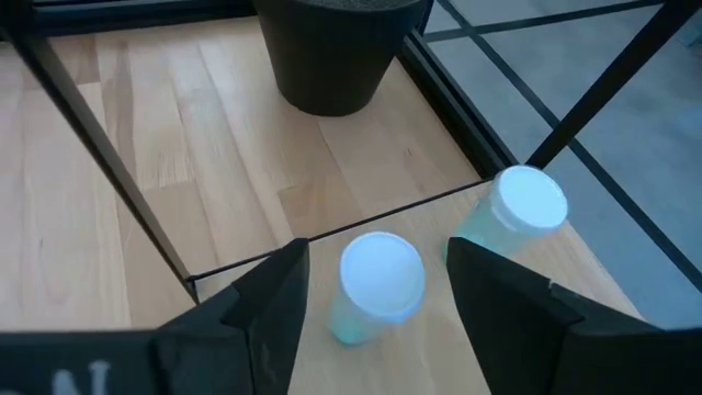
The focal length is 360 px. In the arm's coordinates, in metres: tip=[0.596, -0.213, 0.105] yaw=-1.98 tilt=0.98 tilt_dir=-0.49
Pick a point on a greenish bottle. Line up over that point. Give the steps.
Greenish bottle: pixel (377, 288)
Going straight down, the gripper lands at: (384, 256)
Offset right in the picture ~ -0.002 m
Offset up in the picture ~ -0.010 m
Picture right, in the arm's axes = (cos(yaw), sin(yaw)) = (cos(-1.98), sin(-1.98)) = (-0.398, -0.917)
Picture up, in the arm's axes = (-sin(yaw), cos(yaw)) = (0.917, -0.398)
Move = offset right * picture right + offset up * picture up = -0.002 * (-0.398, -0.917) + (-0.010) * (0.917, -0.398) = (-0.008, 0.006) m
Target = tip + move = (0.596, -0.213) + (-0.008, 0.006) = (0.588, -0.207) m
Distance to move = sqrt((-0.008)**2 + 0.006**2) = 0.010 m
Already lined up (within 0.02 m)? 0.010 < 0.02, so yes
